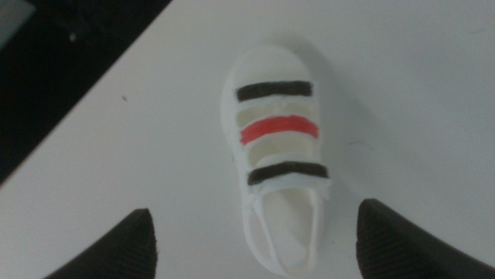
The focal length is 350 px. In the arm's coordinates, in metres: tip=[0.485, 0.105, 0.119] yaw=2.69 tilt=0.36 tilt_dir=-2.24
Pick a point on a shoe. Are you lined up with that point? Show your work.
Shoe: at (276, 162)
Spot straight below the gripper: (247, 190)
Gap right in the image ≈ 0.015 m
Gap up in the image ≈ 0.015 m
Image right, in the arm's axes = (cos(yaw), sin(yaw)) = (cos(2.69), sin(2.69)) = (-0.900, 0.436)
Image up, in the arm's axes = (-sin(yaw), cos(yaw)) = (-0.436, -0.900)
Move = gap right × image right + gap up × image up = 0.015 × (-0.900, 0.436) + 0.015 × (-0.436, -0.900) = (-0.020, -0.007) m
Target = tip + move = (0.485, 0.105) + (-0.020, -0.007) = (0.465, 0.098) m
Length of the move = √((-0.020)² + (-0.007)²) = 0.021 m
Lined up (within 0.02 m)? 0.021 ≥ 0.02, so no
